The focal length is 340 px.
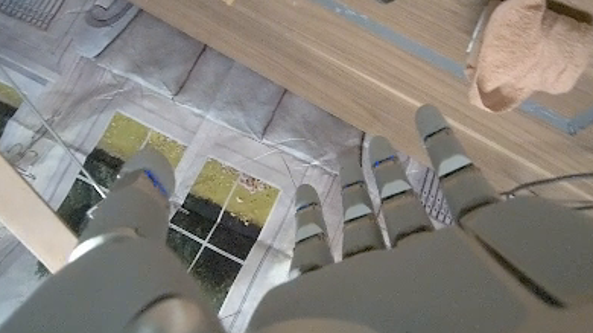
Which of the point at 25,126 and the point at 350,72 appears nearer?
the point at 350,72

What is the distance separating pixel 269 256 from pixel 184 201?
0.18 meters

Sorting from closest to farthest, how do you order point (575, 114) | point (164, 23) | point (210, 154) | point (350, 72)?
point (575, 114)
point (350, 72)
point (210, 154)
point (164, 23)

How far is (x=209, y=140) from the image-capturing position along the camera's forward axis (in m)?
0.62

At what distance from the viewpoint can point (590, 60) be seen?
27.1 cm

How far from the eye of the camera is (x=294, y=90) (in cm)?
63.6

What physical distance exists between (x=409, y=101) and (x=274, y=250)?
0.29 metres

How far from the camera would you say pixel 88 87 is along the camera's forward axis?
0.68 meters

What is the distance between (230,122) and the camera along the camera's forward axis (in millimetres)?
633

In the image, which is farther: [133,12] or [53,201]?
[133,12]

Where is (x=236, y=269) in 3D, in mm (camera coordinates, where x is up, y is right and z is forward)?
(-148, -92, 530)

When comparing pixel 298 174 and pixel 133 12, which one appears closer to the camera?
pixel 298 174

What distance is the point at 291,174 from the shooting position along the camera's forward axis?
59.3 centimetres

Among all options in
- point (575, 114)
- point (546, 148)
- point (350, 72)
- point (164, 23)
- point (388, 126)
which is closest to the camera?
point (575, 114)

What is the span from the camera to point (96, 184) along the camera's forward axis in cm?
61.3

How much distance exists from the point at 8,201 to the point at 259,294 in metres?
0.33

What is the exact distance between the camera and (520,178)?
0.48 m

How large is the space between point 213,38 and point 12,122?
16.34 inches

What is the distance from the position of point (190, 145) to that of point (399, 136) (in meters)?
0.37

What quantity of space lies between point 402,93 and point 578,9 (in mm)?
224

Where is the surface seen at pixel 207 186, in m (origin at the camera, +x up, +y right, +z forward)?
(-0.032, -0.153, 0.597)

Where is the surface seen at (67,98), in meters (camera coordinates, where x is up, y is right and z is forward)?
(0.121, -0.440, 0.679)

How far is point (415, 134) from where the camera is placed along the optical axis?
53.4 centimetres
